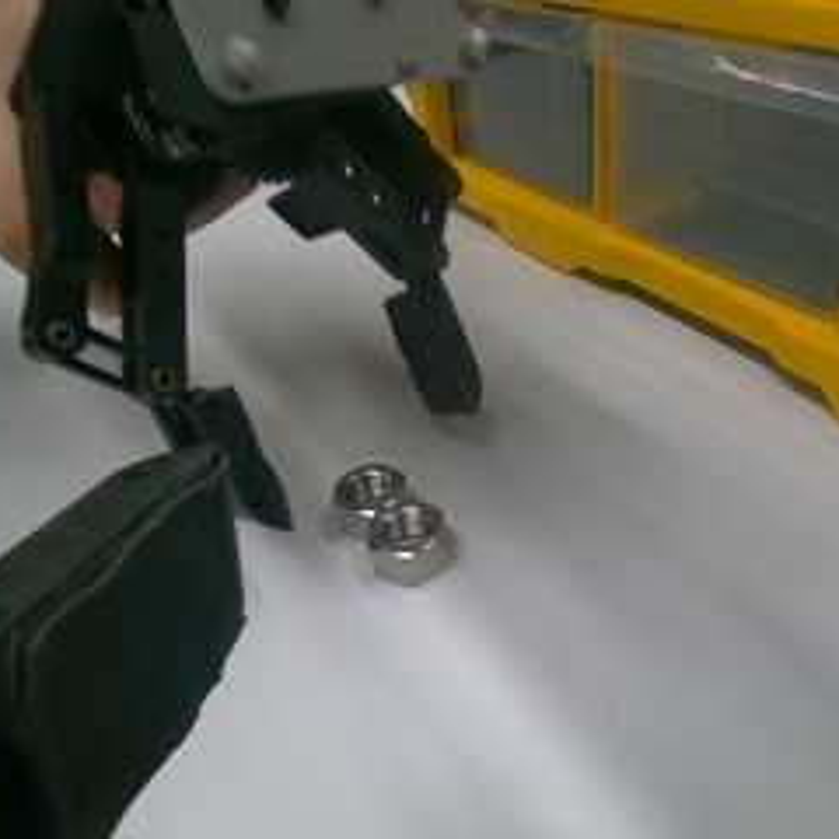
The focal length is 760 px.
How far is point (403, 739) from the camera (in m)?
0.172
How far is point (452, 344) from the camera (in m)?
0.224
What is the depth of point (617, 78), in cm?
28.6
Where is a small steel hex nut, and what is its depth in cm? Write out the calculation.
Position in the image: (407, 533)
Endpoints: (409, 501), (409, 585)
Span in the image = 585 - 501 = 84 px
Actual span ≈ 2.3 cm
Depth = focal length × actual span / span in the image = 760 × 2.3 / 84 = 20.8 cm
